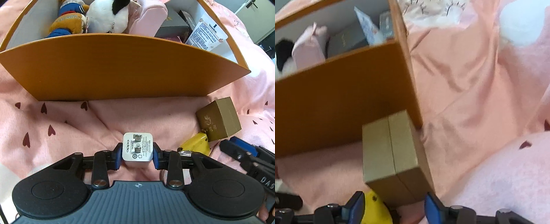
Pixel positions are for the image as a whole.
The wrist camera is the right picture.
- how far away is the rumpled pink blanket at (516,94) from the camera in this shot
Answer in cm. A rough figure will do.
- approx. 23 cm
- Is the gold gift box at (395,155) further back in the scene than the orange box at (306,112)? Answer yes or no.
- no
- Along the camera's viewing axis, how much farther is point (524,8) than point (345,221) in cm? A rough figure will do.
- approx. 14 cm
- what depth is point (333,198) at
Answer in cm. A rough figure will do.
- approx. 21 cm
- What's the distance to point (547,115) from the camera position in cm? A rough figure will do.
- approx. 18 cm
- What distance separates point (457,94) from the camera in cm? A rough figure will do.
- approx. 26 cm
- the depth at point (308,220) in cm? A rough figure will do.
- approx. 8 cm
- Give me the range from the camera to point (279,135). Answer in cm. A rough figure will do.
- approx. 23 cm
